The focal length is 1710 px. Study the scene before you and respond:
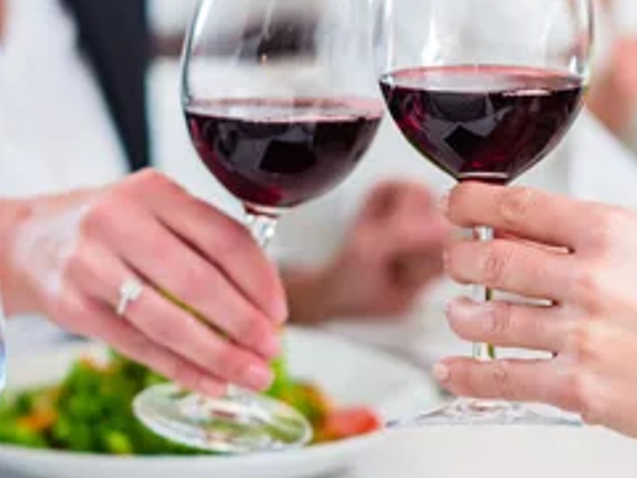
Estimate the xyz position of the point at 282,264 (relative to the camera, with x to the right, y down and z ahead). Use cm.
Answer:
(-4, 3, 212)

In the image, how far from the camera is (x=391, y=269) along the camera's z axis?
1.74m

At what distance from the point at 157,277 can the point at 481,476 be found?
1.04 ft

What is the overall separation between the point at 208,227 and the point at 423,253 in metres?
0.68

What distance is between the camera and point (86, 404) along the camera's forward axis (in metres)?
1.25

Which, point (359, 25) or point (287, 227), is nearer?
point (359, 25)

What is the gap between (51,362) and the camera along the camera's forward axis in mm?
1412

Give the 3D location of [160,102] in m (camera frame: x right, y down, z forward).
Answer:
(-0.24, -0.21, 2.66)

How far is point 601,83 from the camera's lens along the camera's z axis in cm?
255

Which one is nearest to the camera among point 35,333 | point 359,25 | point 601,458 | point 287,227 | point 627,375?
point 627,375

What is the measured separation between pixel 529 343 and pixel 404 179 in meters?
1.05

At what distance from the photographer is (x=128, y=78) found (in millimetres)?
1957

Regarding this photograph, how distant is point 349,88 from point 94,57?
0.92 m

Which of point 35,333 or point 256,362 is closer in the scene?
point 256,362

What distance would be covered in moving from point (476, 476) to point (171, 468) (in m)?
0.23

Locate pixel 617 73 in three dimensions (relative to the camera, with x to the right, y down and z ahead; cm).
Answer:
(43, -24, 243)

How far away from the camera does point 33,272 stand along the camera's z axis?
1141 millimetres

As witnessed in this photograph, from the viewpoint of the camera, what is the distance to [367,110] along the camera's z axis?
105 centimetres

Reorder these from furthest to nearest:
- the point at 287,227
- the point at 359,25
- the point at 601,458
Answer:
the point at 287,227 > the point at 601,458 > the point at 359,25

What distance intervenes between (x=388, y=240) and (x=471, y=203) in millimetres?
887

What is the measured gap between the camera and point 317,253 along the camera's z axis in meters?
2.48

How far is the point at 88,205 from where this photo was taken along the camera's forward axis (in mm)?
1097

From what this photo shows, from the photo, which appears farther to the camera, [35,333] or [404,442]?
[35,333]
